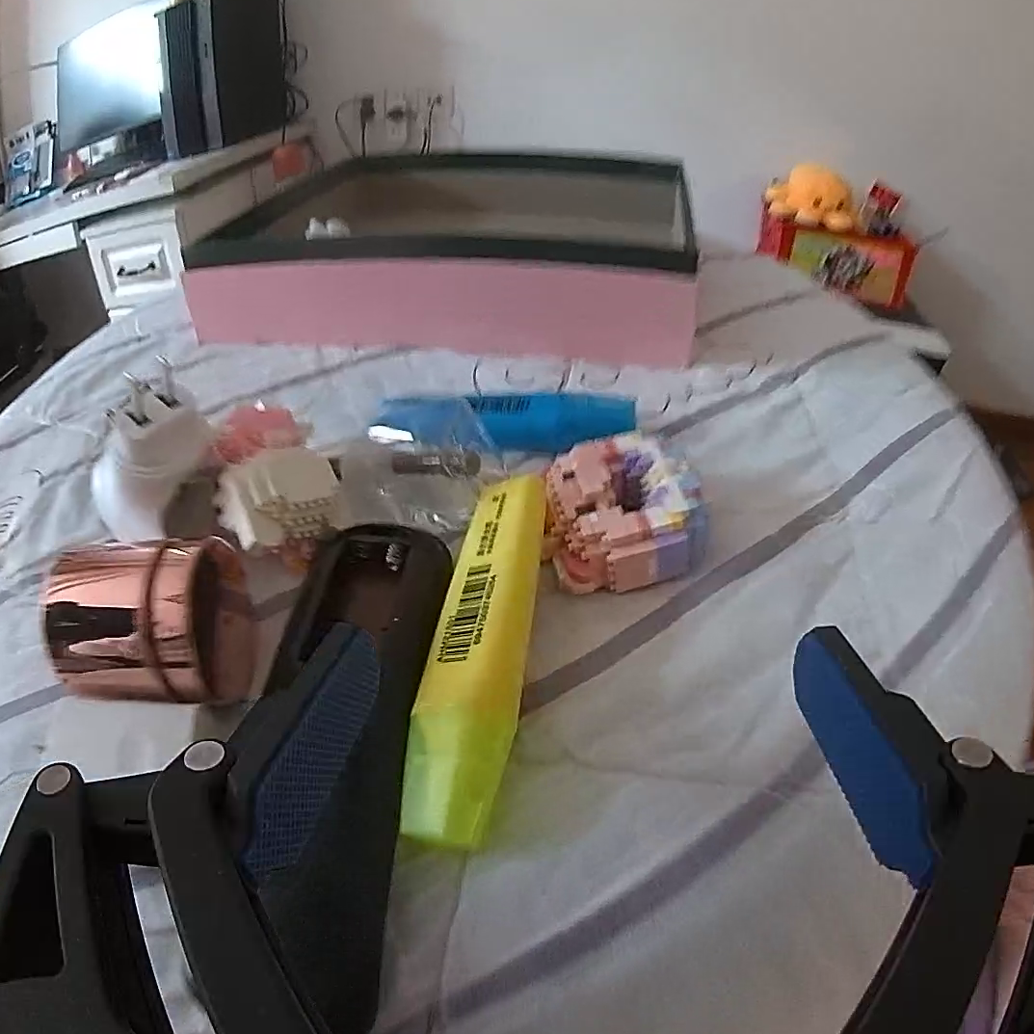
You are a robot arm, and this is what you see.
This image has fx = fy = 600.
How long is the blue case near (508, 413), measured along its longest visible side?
9.1 cm
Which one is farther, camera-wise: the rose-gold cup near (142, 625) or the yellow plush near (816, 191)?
the yellow plush
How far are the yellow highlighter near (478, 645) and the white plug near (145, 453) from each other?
11.8 cm
